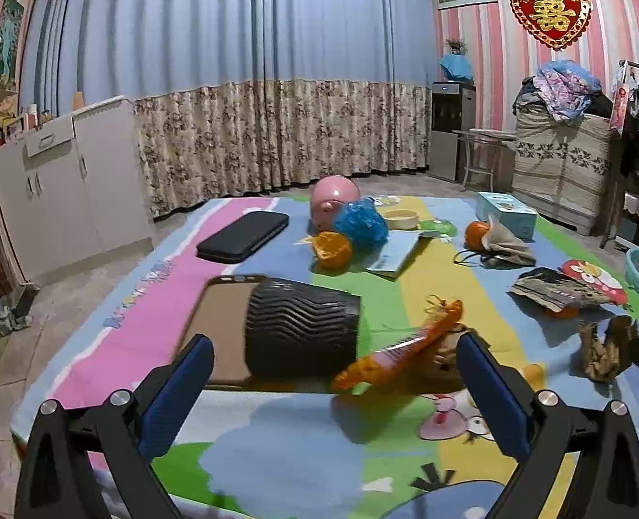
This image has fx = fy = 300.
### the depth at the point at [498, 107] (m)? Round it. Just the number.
2.2

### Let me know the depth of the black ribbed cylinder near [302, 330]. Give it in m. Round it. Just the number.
0.2

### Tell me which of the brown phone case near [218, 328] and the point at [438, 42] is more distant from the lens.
point at [438, 42]

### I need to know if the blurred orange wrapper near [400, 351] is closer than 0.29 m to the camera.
Yes.

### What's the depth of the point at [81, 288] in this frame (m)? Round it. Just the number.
1.2

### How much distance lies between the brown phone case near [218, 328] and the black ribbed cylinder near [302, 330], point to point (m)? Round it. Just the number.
0.1

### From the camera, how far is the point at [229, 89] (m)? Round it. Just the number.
1.9

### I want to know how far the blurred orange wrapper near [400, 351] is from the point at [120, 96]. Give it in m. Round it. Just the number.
1.7

